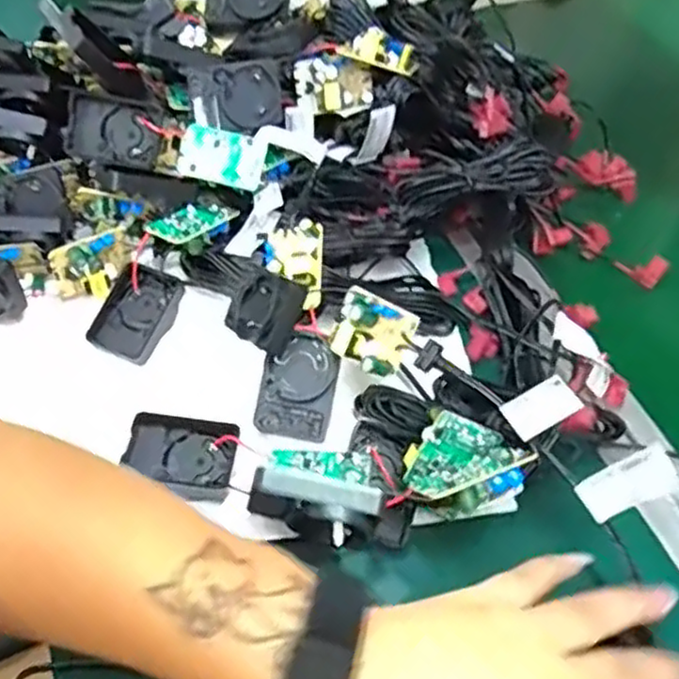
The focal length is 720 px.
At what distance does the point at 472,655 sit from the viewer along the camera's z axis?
0.251m

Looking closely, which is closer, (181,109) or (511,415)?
(511,415)

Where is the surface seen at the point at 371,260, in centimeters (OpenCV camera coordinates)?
(2.1, -5.2, 48.2)

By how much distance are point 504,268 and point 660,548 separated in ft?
0.564

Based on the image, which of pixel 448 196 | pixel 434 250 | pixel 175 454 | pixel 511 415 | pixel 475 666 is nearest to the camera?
pixel 475 666

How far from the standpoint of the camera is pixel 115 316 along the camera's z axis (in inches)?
17.47

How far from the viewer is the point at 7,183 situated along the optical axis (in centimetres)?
45.1

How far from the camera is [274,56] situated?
1.557 ft

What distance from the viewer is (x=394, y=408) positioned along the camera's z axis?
0.391m

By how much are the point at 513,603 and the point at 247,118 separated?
1.112ft

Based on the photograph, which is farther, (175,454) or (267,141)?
(267,141)

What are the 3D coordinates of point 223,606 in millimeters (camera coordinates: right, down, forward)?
(-38, 88, 230)

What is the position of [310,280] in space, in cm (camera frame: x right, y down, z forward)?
(-1.7, -3.4, 41.9)

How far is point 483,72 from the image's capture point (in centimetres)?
48.9

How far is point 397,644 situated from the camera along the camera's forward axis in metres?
0.241

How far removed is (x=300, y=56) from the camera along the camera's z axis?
0.491 meters

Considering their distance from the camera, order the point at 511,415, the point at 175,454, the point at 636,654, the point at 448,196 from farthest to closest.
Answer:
the point at 448,196 → the point at 175,454 → the point at 511,415 → the point at 636,654

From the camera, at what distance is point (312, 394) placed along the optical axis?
39.1cm

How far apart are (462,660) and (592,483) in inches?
4.30

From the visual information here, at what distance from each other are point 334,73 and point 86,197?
184 mm

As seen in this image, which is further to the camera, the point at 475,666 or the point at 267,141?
the point at 267,141

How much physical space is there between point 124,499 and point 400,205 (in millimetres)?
263

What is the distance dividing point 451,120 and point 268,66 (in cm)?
13.1
